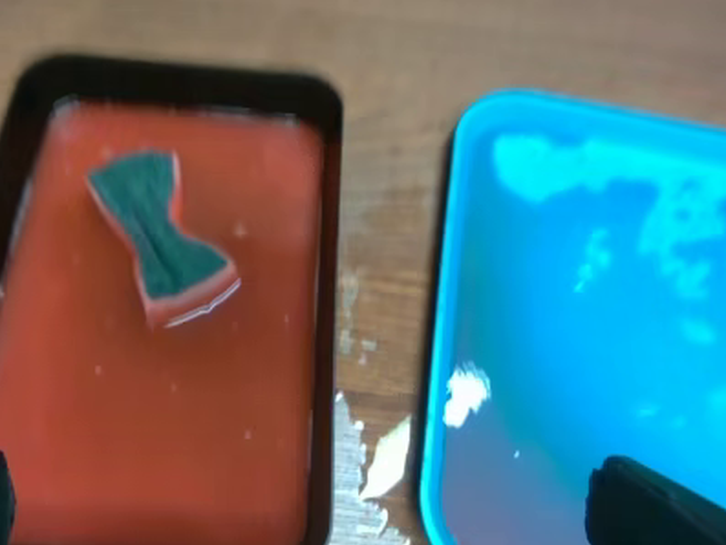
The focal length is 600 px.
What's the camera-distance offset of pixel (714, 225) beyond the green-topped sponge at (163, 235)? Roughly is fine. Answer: 9 cm
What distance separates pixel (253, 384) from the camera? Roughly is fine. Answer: 30 cm
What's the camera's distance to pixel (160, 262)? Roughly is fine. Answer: 29 cm
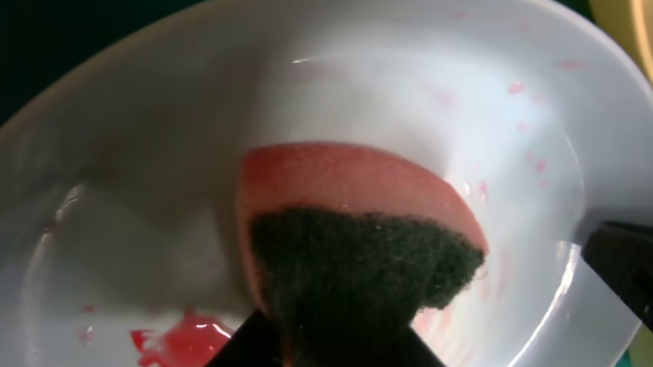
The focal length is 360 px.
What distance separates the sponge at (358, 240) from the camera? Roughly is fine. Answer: 7 cm
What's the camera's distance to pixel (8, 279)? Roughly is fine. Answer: 7 cm
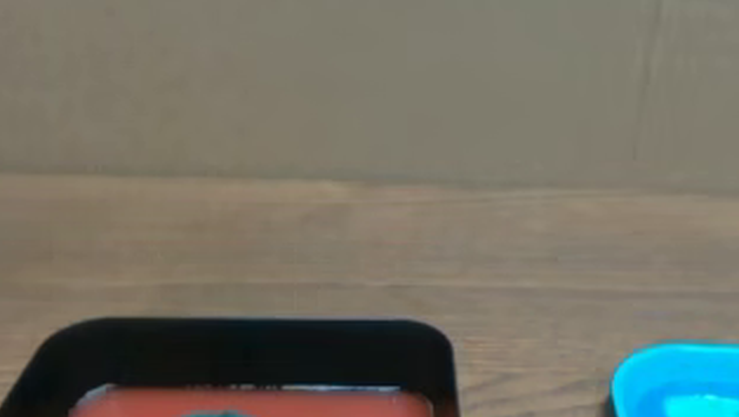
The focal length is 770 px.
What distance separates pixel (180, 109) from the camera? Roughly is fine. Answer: 61 cm
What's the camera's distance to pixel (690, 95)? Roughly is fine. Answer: 58 cm
